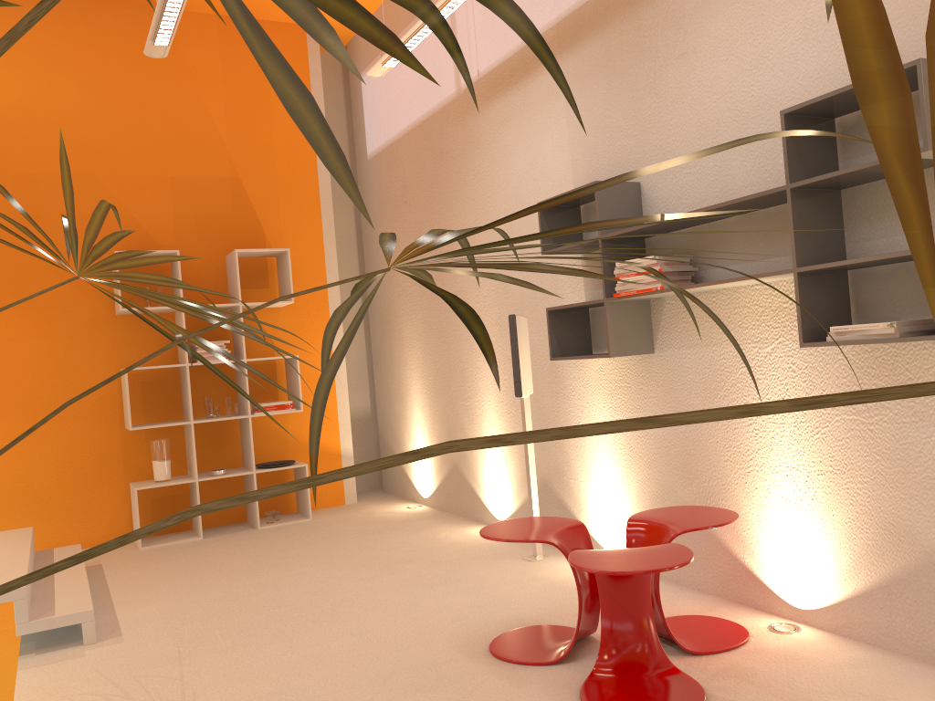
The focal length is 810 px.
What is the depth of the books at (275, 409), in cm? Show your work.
Endpoints: (251, 411), (294, 406)
Physical size ~ 31.6 cm
Size in pixels = sqrt((294 - 251)**2 + (411 - 406)**2) = 43 px
Distance from the camera = focal length * physical size / size in pixels = 810 * 31.6 / 43 = 595.3 cm
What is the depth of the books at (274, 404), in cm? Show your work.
Endpoints: (259, 404), (292, 403)
Physical size ~ 24.2 cm
Size in pixels = sqrt((292 - 259)**2 + (404 - 403)**2) = 33 px
Distance from the camera = focal length * physical size / size in pixels = 810 * 24.2 / 33 = 594.0 cm
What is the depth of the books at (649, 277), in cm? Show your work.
Endpoints: (617, 278), (693, 275)
Physical size ~ 32.2 cm
Size in pixels = sqrt((693 - 617)**2 + (278 - 275)**2) = 76 px
Distance from the camera = focal length * physical size / size in pixels = 810 * 32.2 / 76 = 343.2 cm
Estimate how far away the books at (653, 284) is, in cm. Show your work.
Endpoints: (615, 286), (692, 282)
Physical size ~ 32.5 cm
Size in pixels = sqrt((692 - 615)**2 + (286 - 282)**2) = 77 px
Distance from the camera = focal length * physical size / size in pixels = 810 * 32.5 / 77 = 341.9 cm
